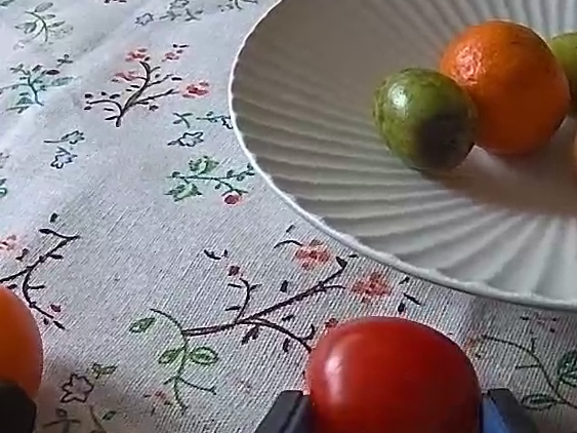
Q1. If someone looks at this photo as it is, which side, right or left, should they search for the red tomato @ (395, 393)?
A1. right

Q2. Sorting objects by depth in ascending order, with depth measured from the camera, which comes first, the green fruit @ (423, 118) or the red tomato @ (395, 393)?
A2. the red tomato

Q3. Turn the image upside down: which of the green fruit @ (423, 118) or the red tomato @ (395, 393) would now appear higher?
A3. the red tomato

